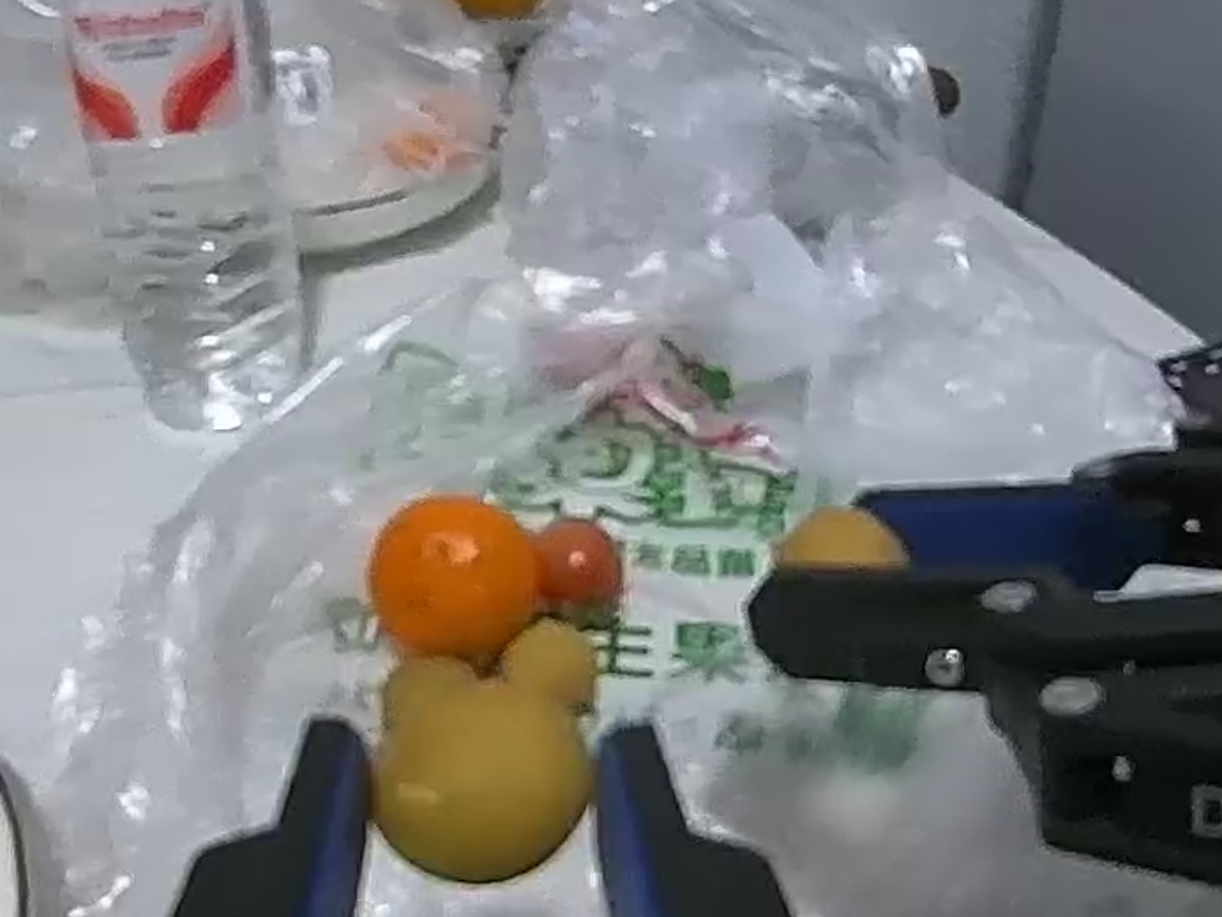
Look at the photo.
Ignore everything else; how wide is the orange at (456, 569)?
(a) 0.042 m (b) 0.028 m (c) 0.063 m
(a) 0.042 m
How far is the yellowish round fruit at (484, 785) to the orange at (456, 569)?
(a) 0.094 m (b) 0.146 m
(b) 0.146 m
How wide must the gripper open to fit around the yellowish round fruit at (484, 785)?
0.026 m.
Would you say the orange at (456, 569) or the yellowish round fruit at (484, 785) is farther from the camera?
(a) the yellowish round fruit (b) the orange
(b) the orange
